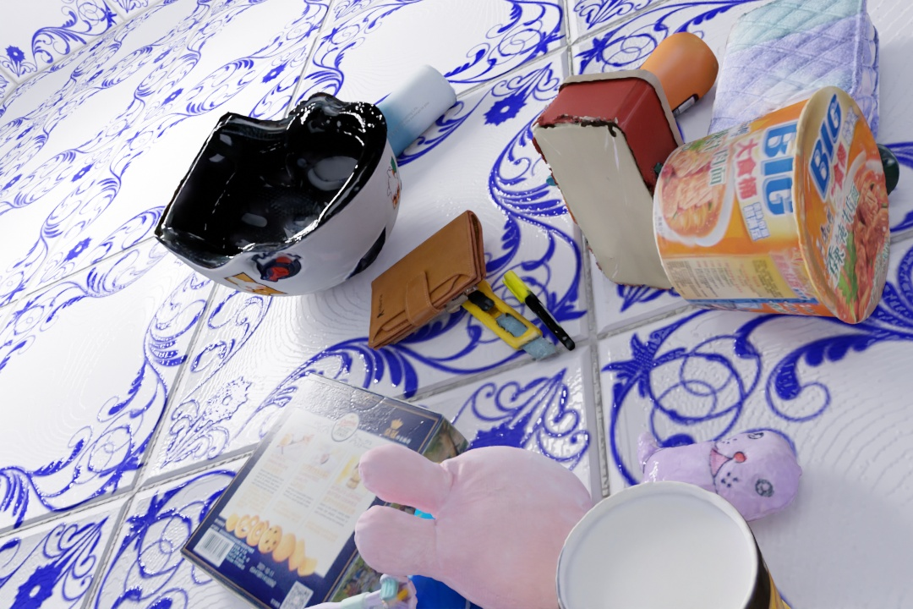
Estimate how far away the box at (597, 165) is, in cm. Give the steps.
Edges: (566, 80), (671, 286)
Physical size across the view ~ 17.5 cm
Size in the image = sqrt((671 - 566)**2 + (286 - 80)**2) = 231 px
Focal length ~ 780 px
Distance from the camera = focal length * physical size / size in the image = 780 * 17.5 / 231 = 59.1 cm
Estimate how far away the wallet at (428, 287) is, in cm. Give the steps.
Edges: (369, 328), (483, 243)
Physical size across the view ~ 13.5 cm
Size in the image = sqrt((483 - 369)**2 + (328 - 243)**2) = 142 px
Distance from the camera = focal length * physical size / size in the image = 780 * 13.5 / 142 = 74.2 cm
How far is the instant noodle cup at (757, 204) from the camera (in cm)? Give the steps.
Edges: (652, 205), (889, 204)
Physical size across the view ~ 16.1 cm
Size in the image = sqrt((889 - 652)**2 + (205 - 204)**2) = 237 px
Distance from the camera = focal length * physical size / size in the image = 780 * 16.1 / 237 = 53.0 cm
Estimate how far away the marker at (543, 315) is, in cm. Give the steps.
Edges: (504, 273), (574, 348)
Physical size across the view ~ 8.8 cm
Size in the image = sqrt((574 - 504)**2 + (348 - 273)**2) = 103 px
Distance from the camera = focal length * physical size / size in the image = 780 * 8.8 / 103 = 66.6 cm
